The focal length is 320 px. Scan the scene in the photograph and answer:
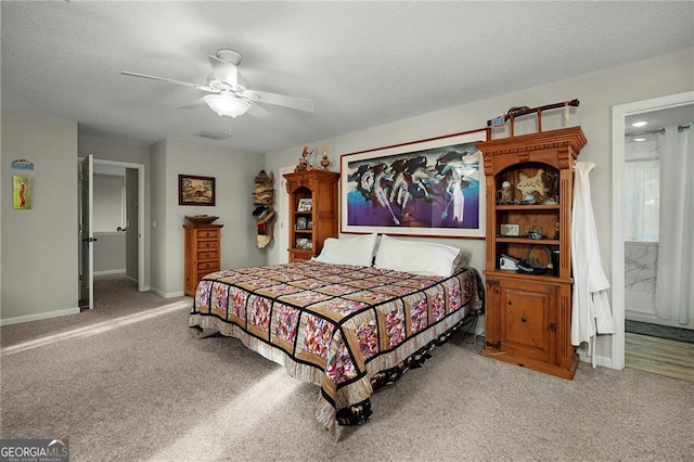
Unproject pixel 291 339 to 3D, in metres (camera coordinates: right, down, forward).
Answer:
(-0.38, 0.73, 2.16)

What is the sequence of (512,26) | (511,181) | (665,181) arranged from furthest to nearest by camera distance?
(665,181) → (511,181) → (512,26)

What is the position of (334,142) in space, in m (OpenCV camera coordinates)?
(-0.19, -1.34, 4.87)

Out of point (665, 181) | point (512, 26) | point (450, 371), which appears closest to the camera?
point (512, 26)

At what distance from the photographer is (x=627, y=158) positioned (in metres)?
4.07

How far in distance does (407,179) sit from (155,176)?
4.11 m

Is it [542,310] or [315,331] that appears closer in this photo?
[315,331]

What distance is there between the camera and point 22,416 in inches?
77.1

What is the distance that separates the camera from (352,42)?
2.30 metres

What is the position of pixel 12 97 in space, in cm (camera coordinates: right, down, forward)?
(-340, -136, 327)

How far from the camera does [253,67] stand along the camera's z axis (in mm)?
2635

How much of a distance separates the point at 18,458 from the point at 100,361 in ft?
3.93

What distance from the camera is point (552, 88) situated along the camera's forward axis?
2.95 meters

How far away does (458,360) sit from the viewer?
9.22 feet

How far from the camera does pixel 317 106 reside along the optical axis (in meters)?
3.58

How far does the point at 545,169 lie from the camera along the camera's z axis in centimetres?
296

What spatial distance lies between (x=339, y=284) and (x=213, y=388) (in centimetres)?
122

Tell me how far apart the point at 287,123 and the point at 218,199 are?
2203 mm

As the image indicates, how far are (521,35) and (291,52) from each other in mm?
1626

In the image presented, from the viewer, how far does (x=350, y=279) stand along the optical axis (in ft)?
9.97

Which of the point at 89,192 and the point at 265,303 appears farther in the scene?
the point at 89,192

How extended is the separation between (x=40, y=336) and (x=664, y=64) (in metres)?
6.14

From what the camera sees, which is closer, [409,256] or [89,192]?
[409,256]
